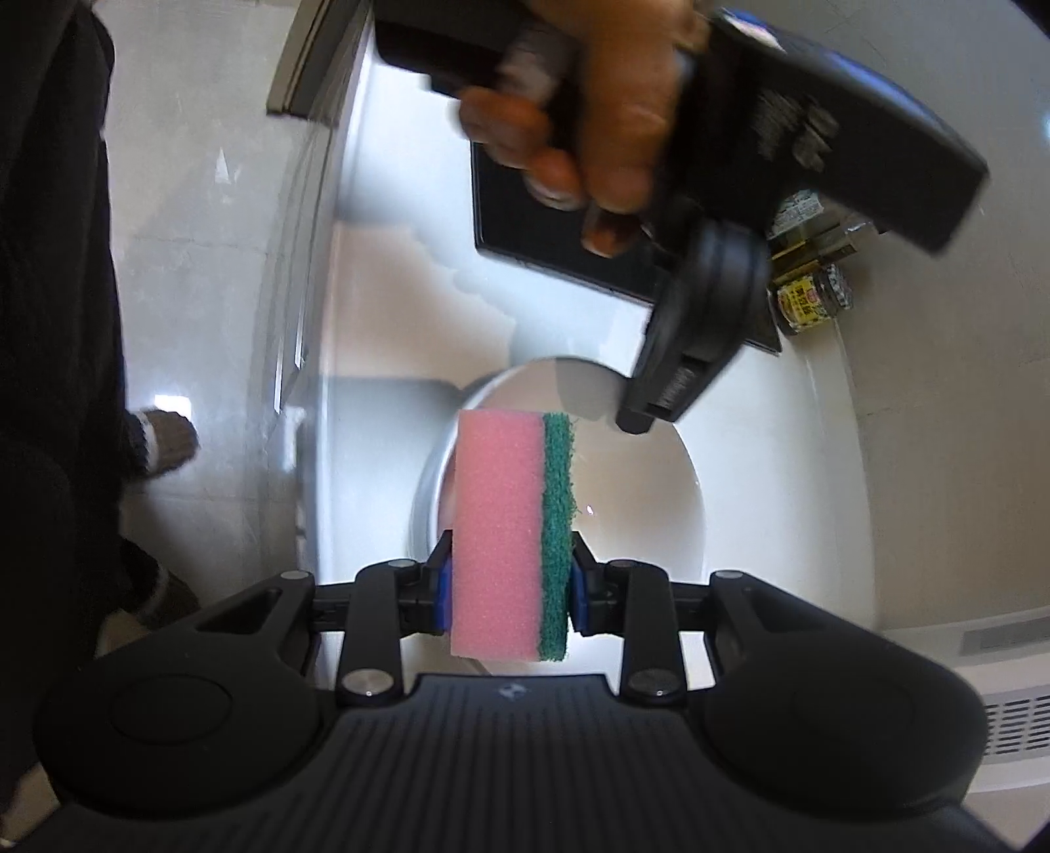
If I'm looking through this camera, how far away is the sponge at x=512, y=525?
About 122 mm from the camera.

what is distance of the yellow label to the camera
532 mm or so.

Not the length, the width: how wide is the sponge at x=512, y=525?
30 mm, roughly.

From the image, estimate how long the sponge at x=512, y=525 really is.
I'd put the sponge at x=512, y=525 at 66 mm.

